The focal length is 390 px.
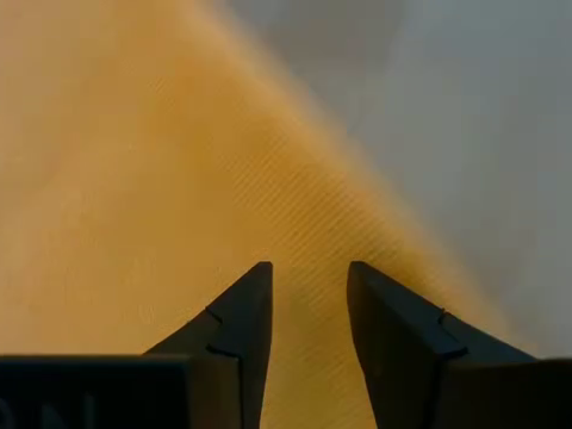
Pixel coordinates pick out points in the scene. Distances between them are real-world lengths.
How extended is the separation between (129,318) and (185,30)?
0.355ft

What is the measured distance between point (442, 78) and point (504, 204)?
1.81 inches

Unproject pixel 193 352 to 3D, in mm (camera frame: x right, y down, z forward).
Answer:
(-15, 22, 60)

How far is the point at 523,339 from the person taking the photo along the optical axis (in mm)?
109

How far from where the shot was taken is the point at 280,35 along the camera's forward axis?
14.4 cm

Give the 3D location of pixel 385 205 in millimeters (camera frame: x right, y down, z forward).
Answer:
(31, -3, 122)

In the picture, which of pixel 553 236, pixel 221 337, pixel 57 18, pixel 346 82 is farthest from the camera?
pixel 57 18

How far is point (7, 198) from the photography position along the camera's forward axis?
14.8 cm

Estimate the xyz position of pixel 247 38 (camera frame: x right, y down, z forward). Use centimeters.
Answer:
(-1.5, -6.7, 14.6)

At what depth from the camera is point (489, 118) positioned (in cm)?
12.4

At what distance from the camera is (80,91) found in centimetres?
15.0

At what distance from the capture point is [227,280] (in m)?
0.13

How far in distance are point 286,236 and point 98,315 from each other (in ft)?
0.24

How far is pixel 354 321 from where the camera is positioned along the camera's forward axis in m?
0.10

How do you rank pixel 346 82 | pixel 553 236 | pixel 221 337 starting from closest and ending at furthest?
pixel 221 337 → pixel 553 236 → pixel 346 82

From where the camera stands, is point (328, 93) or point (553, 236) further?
point (328, 93)

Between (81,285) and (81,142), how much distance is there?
5.5 centimetres

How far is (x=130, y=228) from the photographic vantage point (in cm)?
13.6

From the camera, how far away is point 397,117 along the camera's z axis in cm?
12.9

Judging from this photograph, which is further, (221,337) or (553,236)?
(553,236)

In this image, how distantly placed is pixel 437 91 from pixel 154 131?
10.0cm

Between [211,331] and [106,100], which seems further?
[106,100]

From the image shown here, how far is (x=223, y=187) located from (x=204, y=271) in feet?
0.10
